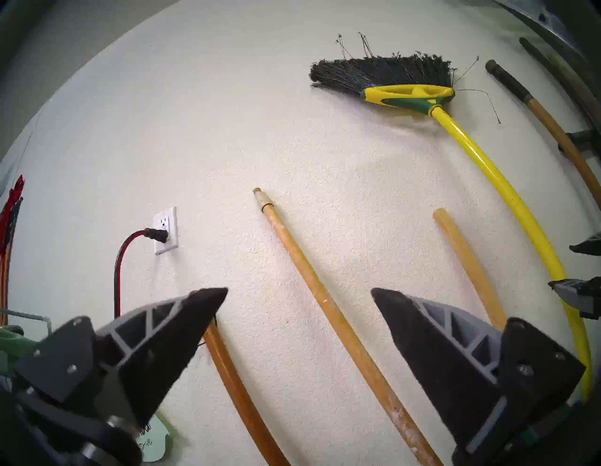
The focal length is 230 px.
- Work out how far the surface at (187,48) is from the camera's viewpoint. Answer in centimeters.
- 84.6 centimetres.
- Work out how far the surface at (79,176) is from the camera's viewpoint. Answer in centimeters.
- 71.8 centimetres.
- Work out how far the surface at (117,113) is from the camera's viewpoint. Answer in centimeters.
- 79.4 centimetres.
